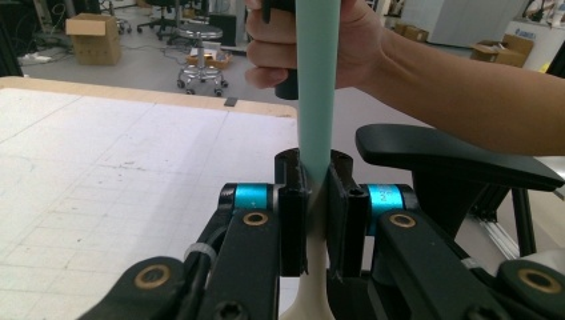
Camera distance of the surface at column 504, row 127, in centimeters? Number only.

28.5

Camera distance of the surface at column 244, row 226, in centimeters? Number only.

6.8

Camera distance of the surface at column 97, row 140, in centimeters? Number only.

38.1

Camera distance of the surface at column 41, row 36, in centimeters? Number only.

283.1

